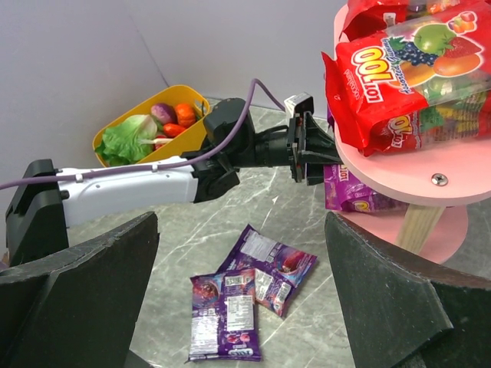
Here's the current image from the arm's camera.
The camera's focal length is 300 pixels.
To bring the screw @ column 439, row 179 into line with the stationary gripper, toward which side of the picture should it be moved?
left
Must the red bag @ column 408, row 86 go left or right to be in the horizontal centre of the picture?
left
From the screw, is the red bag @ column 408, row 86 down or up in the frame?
up
